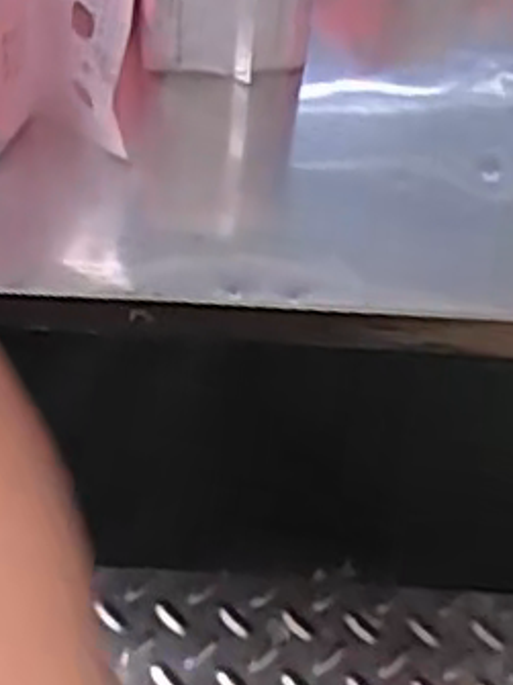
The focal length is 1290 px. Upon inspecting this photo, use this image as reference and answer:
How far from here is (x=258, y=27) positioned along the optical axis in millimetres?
630

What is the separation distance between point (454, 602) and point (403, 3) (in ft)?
1.291

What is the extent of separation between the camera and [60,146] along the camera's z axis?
0.638 meters

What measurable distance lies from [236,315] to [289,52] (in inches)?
6.21

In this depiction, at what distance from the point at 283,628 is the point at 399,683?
80mm

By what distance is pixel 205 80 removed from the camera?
0.664 metres

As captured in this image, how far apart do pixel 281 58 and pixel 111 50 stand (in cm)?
13.8

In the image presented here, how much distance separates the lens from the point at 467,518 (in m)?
1.330

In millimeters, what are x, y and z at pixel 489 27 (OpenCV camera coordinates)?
(150, -203, 825)

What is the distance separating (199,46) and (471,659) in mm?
450

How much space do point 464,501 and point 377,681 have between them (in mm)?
493

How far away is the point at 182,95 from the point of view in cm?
67.3

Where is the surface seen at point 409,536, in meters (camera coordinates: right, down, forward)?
(0.155, 0.195, 1.364)

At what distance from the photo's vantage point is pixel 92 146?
63.0 cm

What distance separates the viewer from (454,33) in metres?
0.838

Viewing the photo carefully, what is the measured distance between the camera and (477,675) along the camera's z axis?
86.4 cm

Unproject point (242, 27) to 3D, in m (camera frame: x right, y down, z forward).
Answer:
(-0.006, -0.153, 0.616)

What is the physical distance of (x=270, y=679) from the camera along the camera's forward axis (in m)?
0.851
